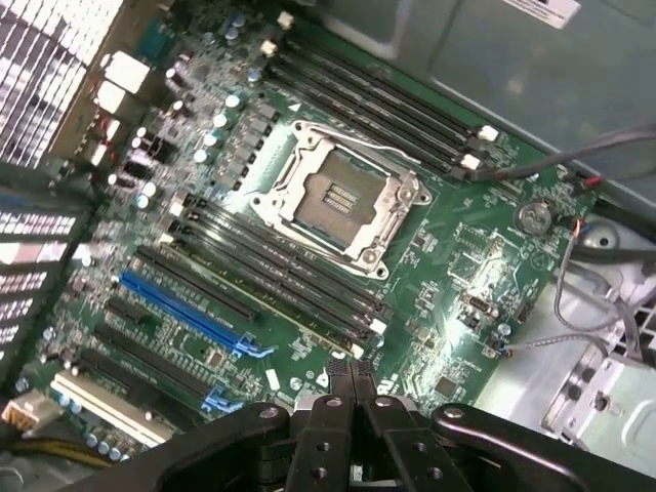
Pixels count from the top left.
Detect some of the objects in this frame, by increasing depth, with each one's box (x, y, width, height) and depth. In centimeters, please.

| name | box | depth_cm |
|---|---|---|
| black cable | [474, 123, 182, 57] | 17.3 |
| black PCIe slot | [78, 348, 127, 84] | 25.5 |
| black PCIe slot | [277, 50, 189, 107] | 25.7 |
| black RAM slot | [278, 56, 182, 106] | 26.2 |
| black PCIe slot | [269, 67, 182, 106] | 26.2 |
| blue PCIe slot | [120, 271, 155, 87] | 26.2 |
| black PCIe slot | [271, 65, 183, 101] | 26.4 |
| white PCI slot | [50, 371, 123, 77] | 26.4 |
| silver CPU socket | [250, 121, 183, 159] | 26.5 |
| black PCIe slot | [203, 203, 189, 118] | 26.6 |
| black PCIe slot | [135, 246, 123, 75] | 26.6 |
| black RAM slot | [105, 296, 48, 29] | 26.7 |
| black PCIe slot | [195, 217, 174, 113] | 26.8 |
| black PCIe slot | [94, 322, 118, 76] | 26.9 |
| black PCIe slot | [174, 229, 201, 115] | 26.9 |
| green computer motherboard | [24, 9, 569, 438] | 27.0 |

